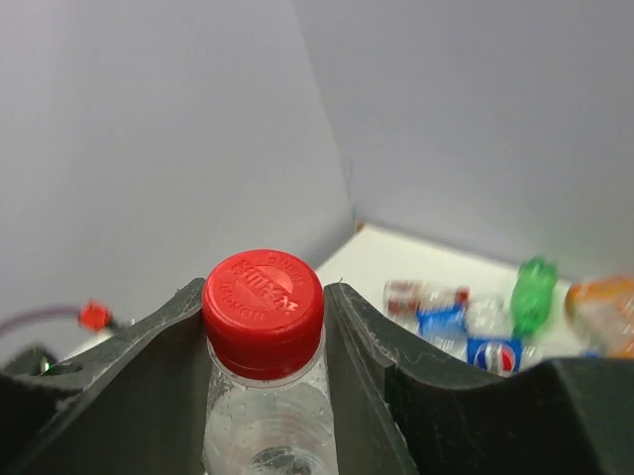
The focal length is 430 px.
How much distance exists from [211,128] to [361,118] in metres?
0.318

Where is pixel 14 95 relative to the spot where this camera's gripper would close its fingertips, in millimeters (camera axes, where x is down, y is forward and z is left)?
(-211, 395, 394)

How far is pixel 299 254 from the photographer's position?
1.011 metres

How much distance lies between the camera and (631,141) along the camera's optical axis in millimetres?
605

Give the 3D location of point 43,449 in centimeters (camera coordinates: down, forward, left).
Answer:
(2.3, 4.3, 2.9)

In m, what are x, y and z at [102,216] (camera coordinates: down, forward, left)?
(-0.035, 0.667, 0.348)

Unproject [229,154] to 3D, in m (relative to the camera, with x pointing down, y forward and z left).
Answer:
(-0.158, 0.811, 0.169)

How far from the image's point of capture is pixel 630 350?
0.599 metres

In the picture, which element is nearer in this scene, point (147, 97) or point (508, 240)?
point (147, 97)

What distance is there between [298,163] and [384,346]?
87.5 centimetres

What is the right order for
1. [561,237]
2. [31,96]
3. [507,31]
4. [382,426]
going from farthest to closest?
[561,237] → [507,31] → [31,96] → [382,426]

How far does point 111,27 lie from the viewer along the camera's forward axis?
0.609 meters

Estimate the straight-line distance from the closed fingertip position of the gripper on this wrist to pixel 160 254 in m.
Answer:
0.666

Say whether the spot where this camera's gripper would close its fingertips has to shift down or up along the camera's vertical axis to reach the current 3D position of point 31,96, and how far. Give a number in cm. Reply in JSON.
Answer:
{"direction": "up", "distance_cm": 21.4}

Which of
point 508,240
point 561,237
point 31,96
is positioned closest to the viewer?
point 31,96

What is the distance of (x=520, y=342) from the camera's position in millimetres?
654

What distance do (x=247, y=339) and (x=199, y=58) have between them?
726mm

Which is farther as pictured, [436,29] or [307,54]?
[307,54]

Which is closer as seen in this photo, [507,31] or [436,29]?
[507,31]

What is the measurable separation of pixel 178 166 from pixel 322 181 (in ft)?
1.200

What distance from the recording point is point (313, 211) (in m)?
1.011

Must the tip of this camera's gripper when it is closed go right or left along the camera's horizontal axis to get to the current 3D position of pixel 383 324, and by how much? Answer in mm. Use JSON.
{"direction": "right", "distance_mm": 32}

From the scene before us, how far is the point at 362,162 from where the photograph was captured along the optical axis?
985 mm

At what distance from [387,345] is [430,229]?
898mm

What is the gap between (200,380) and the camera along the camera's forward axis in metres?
0.116

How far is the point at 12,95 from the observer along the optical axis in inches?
21.34

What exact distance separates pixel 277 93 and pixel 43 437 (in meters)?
0.872
